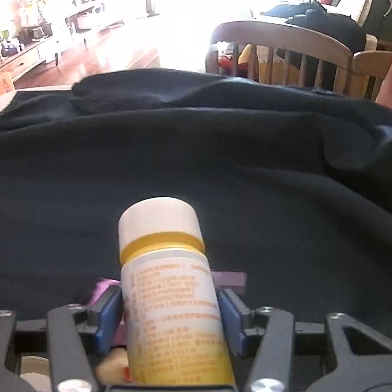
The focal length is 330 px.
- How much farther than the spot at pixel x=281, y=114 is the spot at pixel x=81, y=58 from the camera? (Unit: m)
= 2.73
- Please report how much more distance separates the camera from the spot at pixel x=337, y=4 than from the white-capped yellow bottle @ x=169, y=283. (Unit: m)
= 2.06
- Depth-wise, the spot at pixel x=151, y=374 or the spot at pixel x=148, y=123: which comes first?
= spot at pixel x=151, y=374
